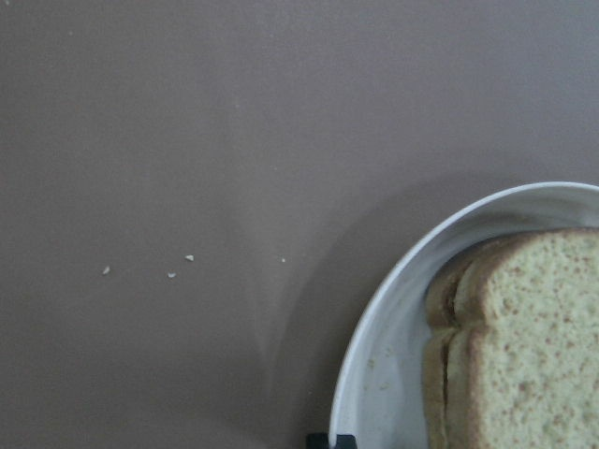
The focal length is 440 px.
Distance, the spot at pixel 523,334 to the spot at pixel 38,29 (cm)? No need to be exact. Use a full sentence.
Going straight from the spot at pixel 523,334 to the spot at pixel 38,29 covers 20 cm.

Depth of the spot at pixel 523,334 from the viewer (cm)? No need to be exact. Use a full sentence.
Measured from the camera, the spot at pixel 523,334 is 15 cm away.

If I'm looking through this camera, how far away is the spot at pixel 211,337 (cm)? No need to be exact. Use a full sentence.
The distance from the camera to the spot at pixel 211,337 is 16 cm.

Give me the direct distance from the spot at pixel 402,140 to the spot at pixel 445,283. Report lengths in cm. No need to be exact. Use a full sentence.
The direct distance between the spot at pixel 402,140 and the spot at pixel 445,283 works out to 6 cm.

